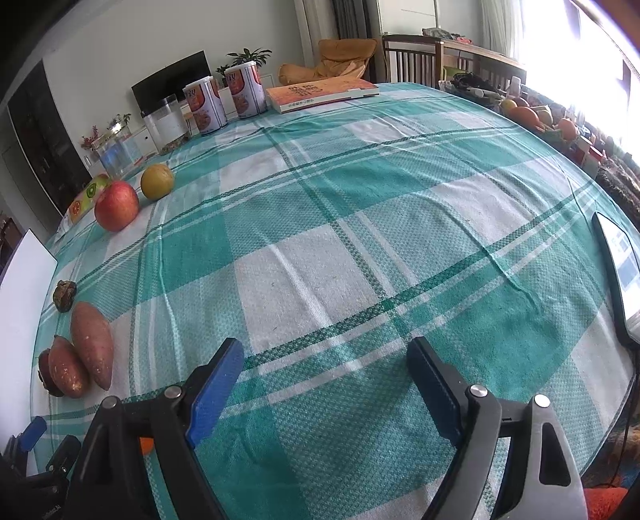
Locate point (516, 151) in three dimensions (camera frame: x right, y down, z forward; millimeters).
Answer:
(265, -171, 229)

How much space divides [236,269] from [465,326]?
0.151 meters

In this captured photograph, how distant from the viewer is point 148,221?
0.233 meters

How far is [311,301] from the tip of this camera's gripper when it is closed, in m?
0.026

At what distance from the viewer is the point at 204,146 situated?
0.348 m

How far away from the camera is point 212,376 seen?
0.082 metres

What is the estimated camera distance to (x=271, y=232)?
0.182m

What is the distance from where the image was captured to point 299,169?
0.234m

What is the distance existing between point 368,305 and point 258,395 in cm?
7.7

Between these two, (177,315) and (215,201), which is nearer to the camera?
(177,315)

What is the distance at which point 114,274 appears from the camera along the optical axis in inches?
7.40

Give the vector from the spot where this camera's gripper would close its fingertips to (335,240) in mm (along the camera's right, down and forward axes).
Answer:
(6, -60, 39)

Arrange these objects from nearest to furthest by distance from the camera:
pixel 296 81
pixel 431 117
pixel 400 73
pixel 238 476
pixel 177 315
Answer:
pixel 238 476 → pixel 177 315 → pixel 431 117 → pixel 296 81 → pixel 400 73

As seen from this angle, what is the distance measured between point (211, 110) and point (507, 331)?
53.6 centimetres

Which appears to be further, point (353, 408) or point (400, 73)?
point (400, 73)

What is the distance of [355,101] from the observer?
1.220 feet

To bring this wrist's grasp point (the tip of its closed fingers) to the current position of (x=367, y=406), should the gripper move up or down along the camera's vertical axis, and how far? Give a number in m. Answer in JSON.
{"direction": "down", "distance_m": 0.025}

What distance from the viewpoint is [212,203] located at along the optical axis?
22.2 centimetres

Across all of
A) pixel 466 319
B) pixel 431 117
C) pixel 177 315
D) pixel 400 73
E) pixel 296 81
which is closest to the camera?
pixel 466 319

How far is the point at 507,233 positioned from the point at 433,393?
0.145 m

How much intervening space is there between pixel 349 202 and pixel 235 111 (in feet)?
1.429

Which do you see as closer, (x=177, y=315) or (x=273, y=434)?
(x=273, y=434)

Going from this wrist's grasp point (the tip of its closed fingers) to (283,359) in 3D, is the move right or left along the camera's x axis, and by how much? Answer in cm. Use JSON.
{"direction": "left", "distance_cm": 2.2}

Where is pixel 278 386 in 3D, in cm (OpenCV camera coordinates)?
(-2.3, 5.6, 11.4)

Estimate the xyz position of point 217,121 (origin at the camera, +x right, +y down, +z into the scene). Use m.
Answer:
(-0.210, -0.301, 0.382)

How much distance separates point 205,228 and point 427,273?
0.184 meters

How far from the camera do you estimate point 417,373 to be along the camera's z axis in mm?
97
